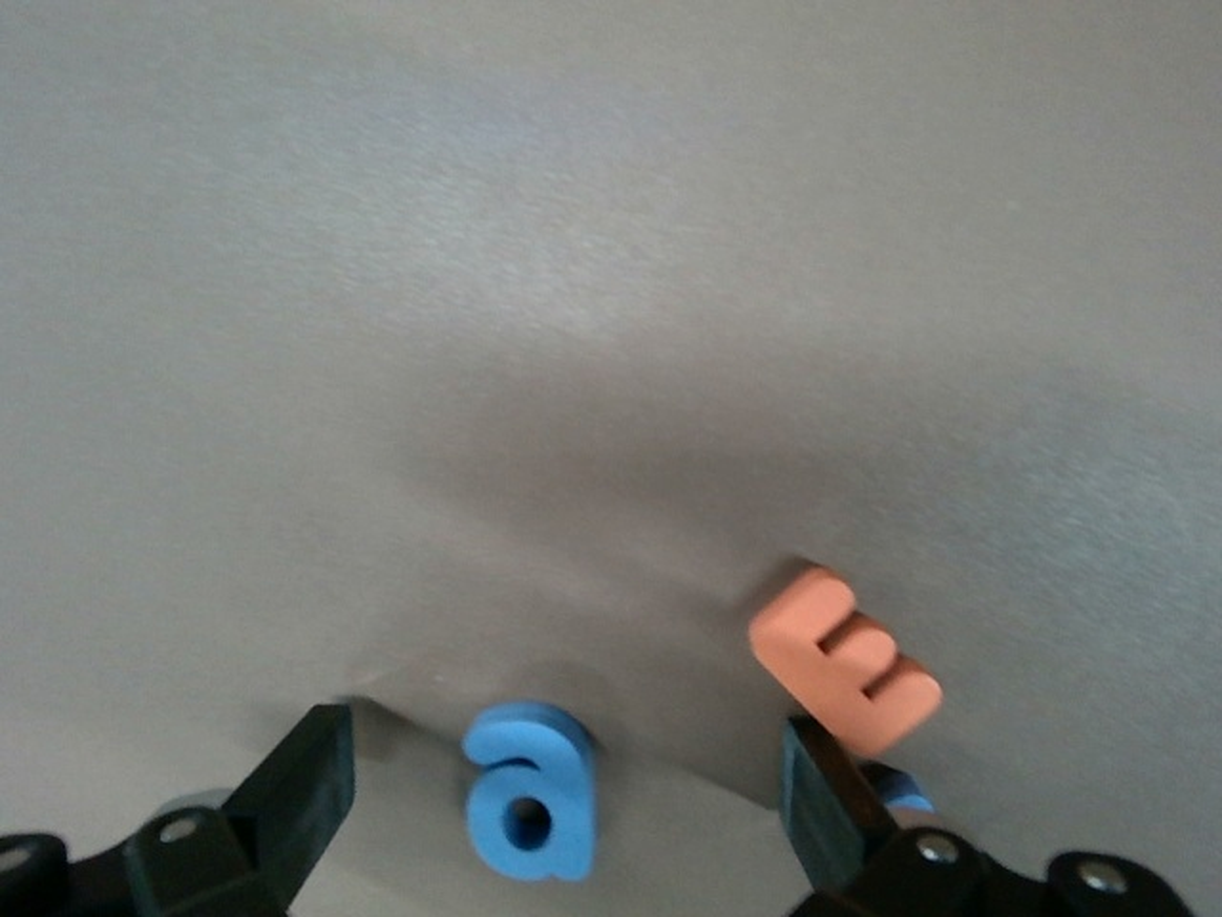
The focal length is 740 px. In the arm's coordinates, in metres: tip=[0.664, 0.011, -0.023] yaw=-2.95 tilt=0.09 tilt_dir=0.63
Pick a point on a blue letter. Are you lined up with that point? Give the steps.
Blue letter: at (531, 797)
Going straight down, the gripper lands at: (570, 746)
Offset right in the image ≈ -0.005 m
Offset up in the image ≈ -0.002 m
Image right, in the arm's axes = (cos(yaw), sin(yaw)) = (cos(-2.95), sin(-2.95)) = (-0.982, -0.190)
Image up, in the arm's axes = (-sin(yaw), cos(yaw)) = (0.190, -0.982)
Move = offset right · image right + offset up · image up = -0.005 · (-0.982, -0.190) + (-0.002) · (0.190, -0.982) = (0.005, 0.003) m
New position = tip + move = (0.664, 0.011) + (0.005, 0.003) = (0.669, 0.014) m
Distance to move = √(0.005² + 0.003²) = 0.006 m
Lined up (within 0.02 m)? 0.006 < 0.02, so yes
